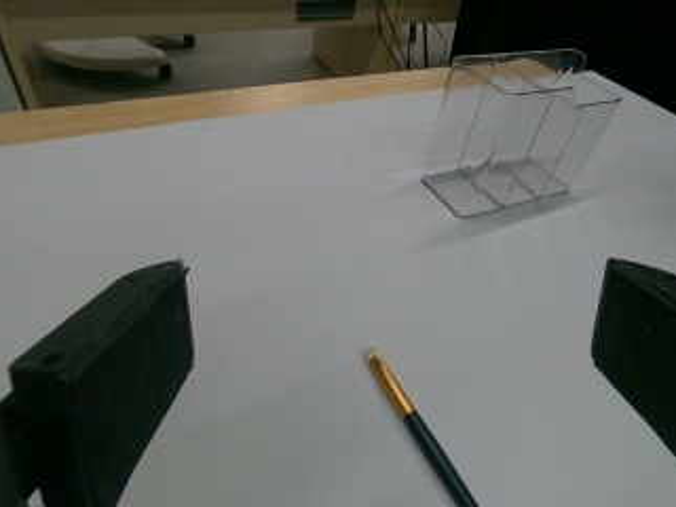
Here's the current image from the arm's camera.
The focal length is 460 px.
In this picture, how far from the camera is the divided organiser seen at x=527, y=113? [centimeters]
29.7 cm
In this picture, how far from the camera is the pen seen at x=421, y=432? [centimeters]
21.6 cm
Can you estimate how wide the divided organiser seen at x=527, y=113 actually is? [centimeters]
13.7 cm
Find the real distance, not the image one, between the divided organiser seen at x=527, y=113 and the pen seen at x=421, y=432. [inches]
8.3 in
